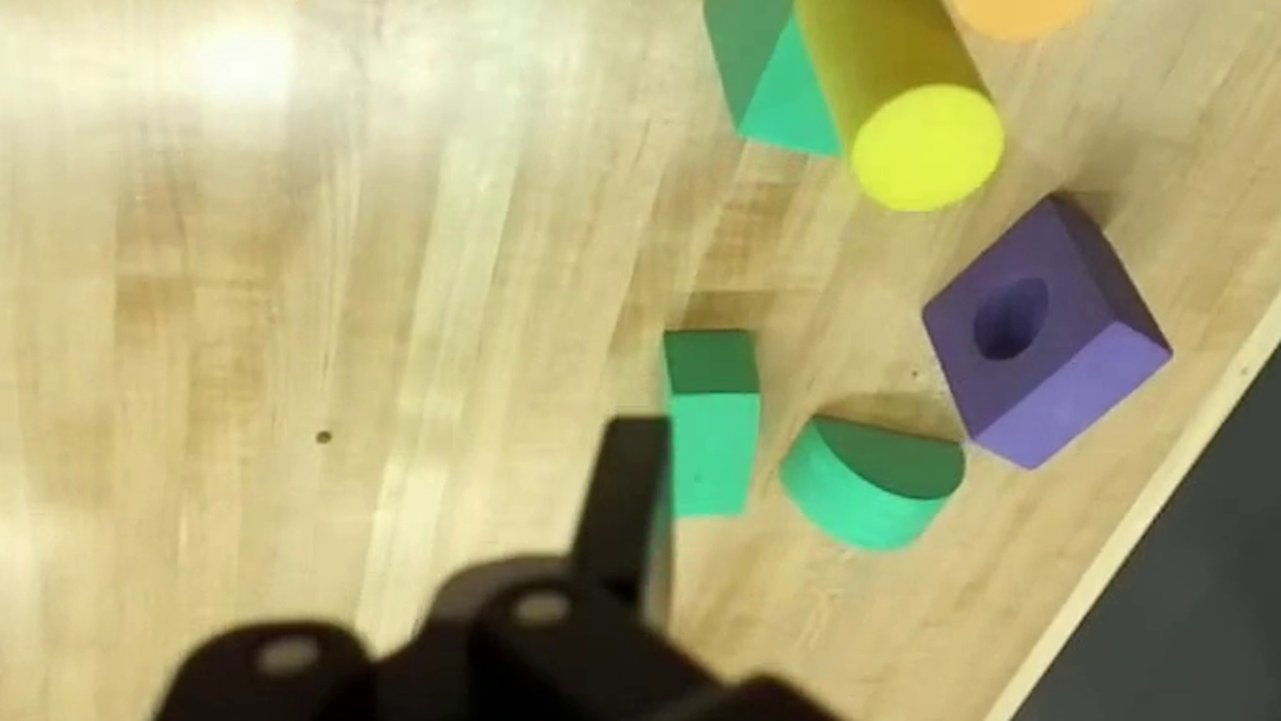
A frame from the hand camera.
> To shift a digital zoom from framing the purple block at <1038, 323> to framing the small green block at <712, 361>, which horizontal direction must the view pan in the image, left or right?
left
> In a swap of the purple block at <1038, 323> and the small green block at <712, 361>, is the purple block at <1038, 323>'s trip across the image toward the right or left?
left
